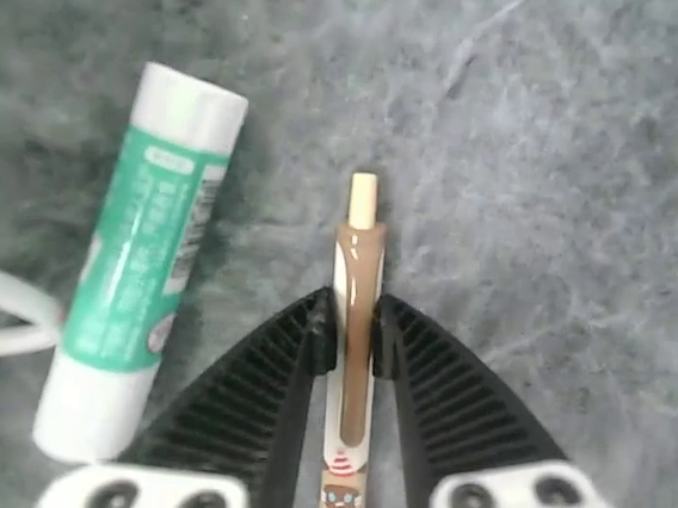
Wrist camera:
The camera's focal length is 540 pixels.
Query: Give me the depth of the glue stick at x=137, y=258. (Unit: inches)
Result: 4.0 inches
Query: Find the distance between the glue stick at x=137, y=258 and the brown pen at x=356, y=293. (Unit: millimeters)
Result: 43 millimeters
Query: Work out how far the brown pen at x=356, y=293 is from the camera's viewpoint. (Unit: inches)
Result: 4.5 inches
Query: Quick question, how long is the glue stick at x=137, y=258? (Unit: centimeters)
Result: 8.1 centimeters
